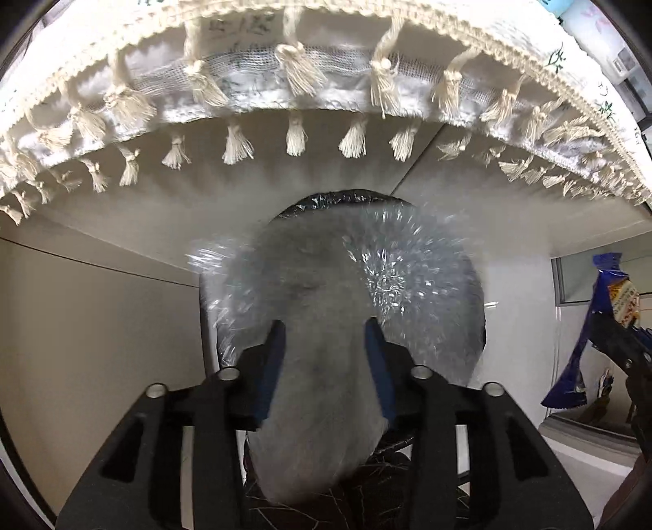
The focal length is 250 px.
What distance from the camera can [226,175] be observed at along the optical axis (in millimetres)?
187

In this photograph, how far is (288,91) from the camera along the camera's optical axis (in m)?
0.08

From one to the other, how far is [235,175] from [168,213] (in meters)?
0.12

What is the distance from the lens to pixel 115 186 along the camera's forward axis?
0.16 m

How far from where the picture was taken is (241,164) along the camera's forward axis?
0.17 m

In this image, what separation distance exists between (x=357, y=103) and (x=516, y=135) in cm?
9.3

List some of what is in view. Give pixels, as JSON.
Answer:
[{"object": "black-lined bin", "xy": [475, 285]}, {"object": "crumpled clear plastic wrapper", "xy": [322, 310]}]

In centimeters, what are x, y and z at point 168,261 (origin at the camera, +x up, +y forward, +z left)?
(1.6, 52.5, 37.7)

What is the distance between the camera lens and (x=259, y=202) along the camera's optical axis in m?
0.25

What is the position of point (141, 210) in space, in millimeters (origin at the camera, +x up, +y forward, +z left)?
(65, 223, 206)

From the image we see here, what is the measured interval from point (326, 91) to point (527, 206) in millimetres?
331

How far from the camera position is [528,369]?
83.4 cm

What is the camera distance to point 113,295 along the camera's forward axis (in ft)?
1.06

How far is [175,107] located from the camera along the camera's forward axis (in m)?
0.07

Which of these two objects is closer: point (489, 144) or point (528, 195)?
point (489, 144)

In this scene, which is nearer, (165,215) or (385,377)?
(385,377)

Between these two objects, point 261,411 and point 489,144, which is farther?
point 489,144

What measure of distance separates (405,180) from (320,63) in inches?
6.85
